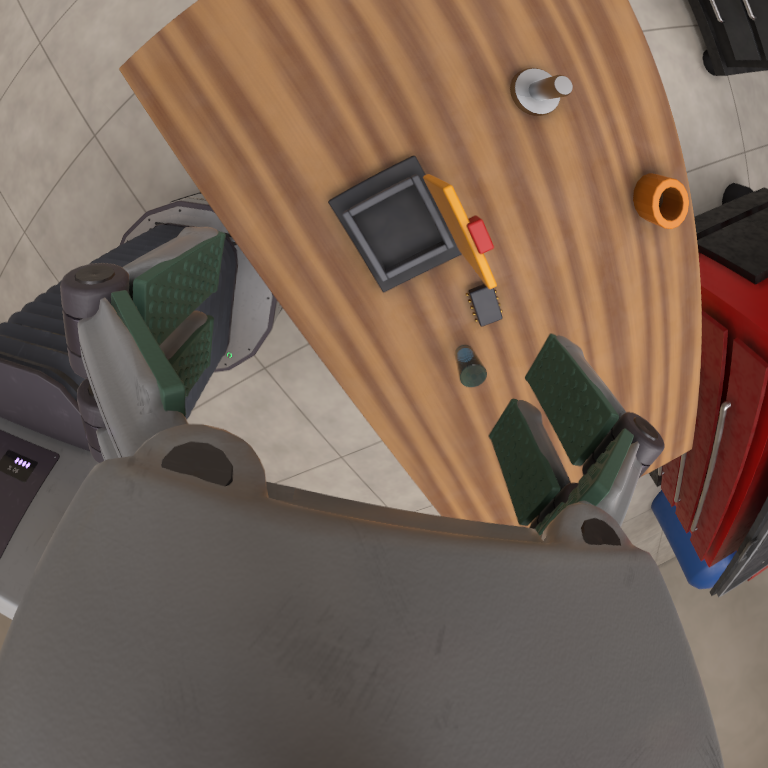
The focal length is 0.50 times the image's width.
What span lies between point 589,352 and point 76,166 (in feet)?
5.727

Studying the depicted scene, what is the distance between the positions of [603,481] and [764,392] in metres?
1.112

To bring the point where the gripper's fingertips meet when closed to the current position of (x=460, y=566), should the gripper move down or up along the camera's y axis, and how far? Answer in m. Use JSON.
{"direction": "down", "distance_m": 0.032}

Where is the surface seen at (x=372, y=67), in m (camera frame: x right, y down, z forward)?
(-0.012, -0.339, 0.310)

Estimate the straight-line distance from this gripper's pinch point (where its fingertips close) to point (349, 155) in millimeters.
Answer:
342

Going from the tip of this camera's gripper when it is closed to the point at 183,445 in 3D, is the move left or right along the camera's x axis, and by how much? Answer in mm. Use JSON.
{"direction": "left", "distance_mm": 20}

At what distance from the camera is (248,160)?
36.5 cm

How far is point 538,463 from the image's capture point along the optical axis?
0.115 meters

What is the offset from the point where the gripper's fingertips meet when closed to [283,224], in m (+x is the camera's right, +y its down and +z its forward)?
(-0.116, -0.175, 0.285)

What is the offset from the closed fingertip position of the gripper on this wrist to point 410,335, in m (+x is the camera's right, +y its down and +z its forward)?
(0.038, -0.052, 0.378)

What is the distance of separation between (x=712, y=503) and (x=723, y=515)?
0.078m

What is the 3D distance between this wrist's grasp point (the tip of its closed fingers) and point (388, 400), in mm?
442

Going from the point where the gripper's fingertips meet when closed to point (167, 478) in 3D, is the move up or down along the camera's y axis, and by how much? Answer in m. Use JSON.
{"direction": "down", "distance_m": 0.023}

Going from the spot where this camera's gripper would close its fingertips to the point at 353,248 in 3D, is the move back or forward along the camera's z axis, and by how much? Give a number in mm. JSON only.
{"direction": "forward", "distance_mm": 306}

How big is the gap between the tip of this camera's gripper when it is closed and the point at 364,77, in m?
0.368

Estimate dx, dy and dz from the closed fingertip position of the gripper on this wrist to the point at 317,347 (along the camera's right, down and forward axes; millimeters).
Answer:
(-88, -37, 384)

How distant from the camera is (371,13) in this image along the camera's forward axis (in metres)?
0.270

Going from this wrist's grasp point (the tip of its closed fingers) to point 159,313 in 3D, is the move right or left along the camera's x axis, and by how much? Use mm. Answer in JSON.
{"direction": "left", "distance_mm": 50}

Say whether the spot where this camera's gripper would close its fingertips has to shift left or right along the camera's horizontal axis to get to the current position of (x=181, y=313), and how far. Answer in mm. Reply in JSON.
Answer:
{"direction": "left", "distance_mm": 51}

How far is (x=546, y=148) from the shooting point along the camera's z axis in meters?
0.362
